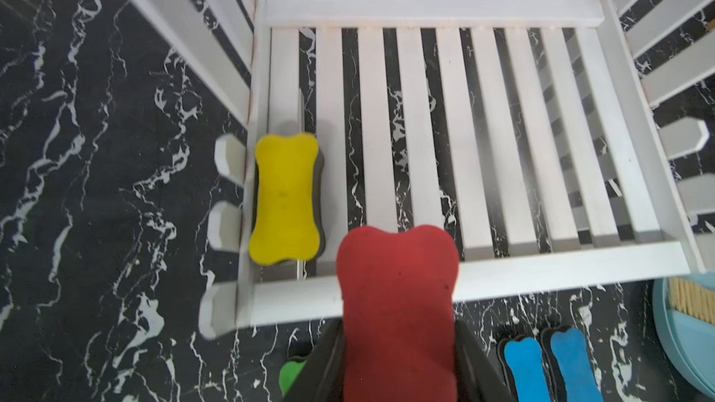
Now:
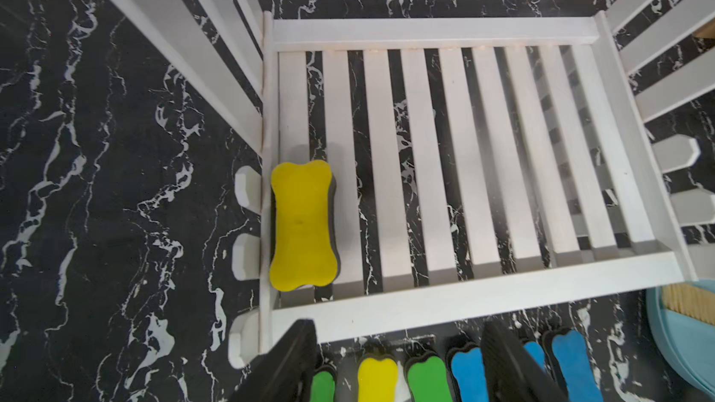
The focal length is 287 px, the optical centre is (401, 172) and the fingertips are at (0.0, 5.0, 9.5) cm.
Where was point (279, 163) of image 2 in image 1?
[265, 136]
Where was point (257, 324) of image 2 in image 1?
[234, 296]
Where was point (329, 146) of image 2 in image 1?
[319, 123]
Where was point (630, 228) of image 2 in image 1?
[634, 219]
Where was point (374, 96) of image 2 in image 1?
[367, 74]
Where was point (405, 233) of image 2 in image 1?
[394, 218]
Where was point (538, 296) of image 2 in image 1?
[531, 282]
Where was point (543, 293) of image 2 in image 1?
[537, 278]
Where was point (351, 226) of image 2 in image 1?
[337, 204]
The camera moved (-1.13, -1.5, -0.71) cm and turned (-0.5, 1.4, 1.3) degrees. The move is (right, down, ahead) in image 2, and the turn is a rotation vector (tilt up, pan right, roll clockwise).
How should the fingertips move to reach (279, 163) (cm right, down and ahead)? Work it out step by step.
Match in image 1: (265, 136)
Lens distortion: small, but non-square pixels can throw off triangulation
Depth by eye ≈ 19.8 cm
Right of the camera = (x - centre x) * depth / focal length = (279 - 401) * 19.8 / 287 = -8.4 cm
Down from the camera = (y - centre y) * depth / focal length = (163 - 172) * 19.8 / 287 = -0.6 cm
From the fingertips = (right, down, depth) - fingertips = (-8.4, -0.6, 19.8) - (0.0, 5.0, 9.5) = (-8.4, -5.6, 10.3) cm
Is that point where the fingertips would close? no
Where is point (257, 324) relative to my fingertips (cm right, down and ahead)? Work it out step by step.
Match in image 1: (234, 296)
Lens distortion: small
Without the rotation = (234, 296) rotated by (0.5, -1.4, -1.3) degrees = (228, 299)
Disparity in x = 228 - 257 = -29 px
Pixels from centre = 228 - 401 = -173 px
Depth = (focal length * move right - pixels from centre * move ahead) / disparity = (287 * (-1.13) - (-173) * (-0.71)) / (-29) = (-324.31 - 122.83) / (-29) = -447.14 / (-29) = 15.4 cm
Right of the camera ≈ -7.7 cm
Down from the camera ≈ 7.6 cm
From the fingertips = (right, down, depth) - fingertips = (-7.7, 7.6, 15.4) - (0.0, 5.0, 9.5) = (-7.7, 2.6, 5.9) cm
Is that point where the fingertips would close? no
